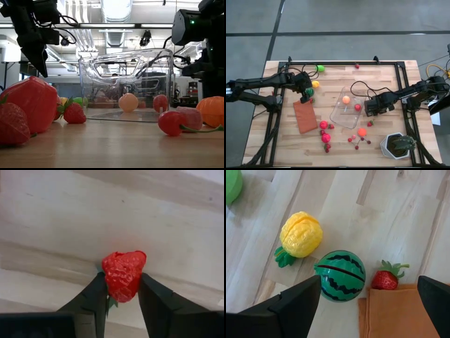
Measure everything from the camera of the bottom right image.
1. how far away is the small strawberry at pixel (385, 278) from the camera in this shot
Answer in centimeters. Reply in plain English.
From the lens, the small strawberry at pixel (385, 278) is about 18.8 cm away.
2. How wide is the yellow fruit at pixel (301, 235), so I know how far to open the claw? Answer in centimeters. Reply in plain English.
Width-wise, the yellow fruit at pixel (301, 235) comes in at 4.5 cm.
3. How big is the yellow fruit at pixel (301, 235) along its longest side? Answer in centimeters. Reply in plain English.
The longest side of the yellow fruit at pixel (301, 235) is approximately 7.5 cm.
